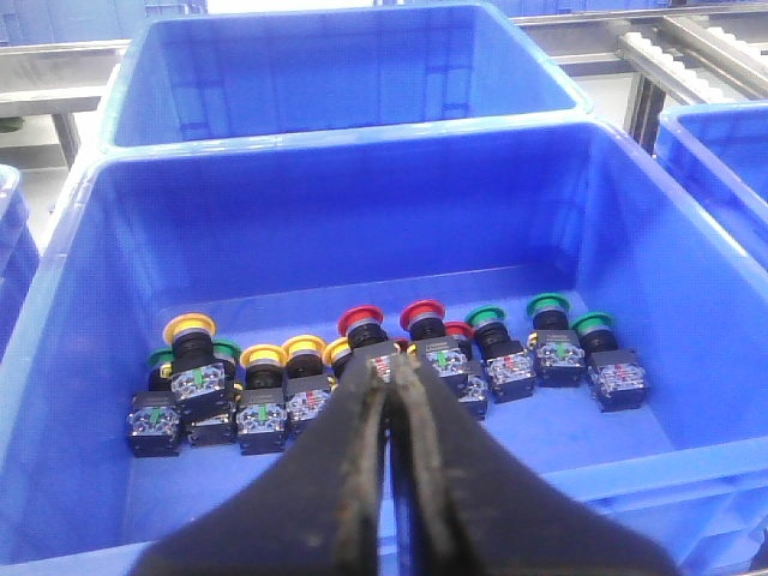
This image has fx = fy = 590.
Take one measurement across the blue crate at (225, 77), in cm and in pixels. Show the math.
Physical span ≈ 42.7 cm
Edges: (113, 88), (549, 60)
Apparent span = sqrt((549 - 113)^2 + (88 - 60)^2) = 437 px
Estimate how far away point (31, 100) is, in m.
1.011
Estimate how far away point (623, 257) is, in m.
0.481
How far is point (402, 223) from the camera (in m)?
0.535
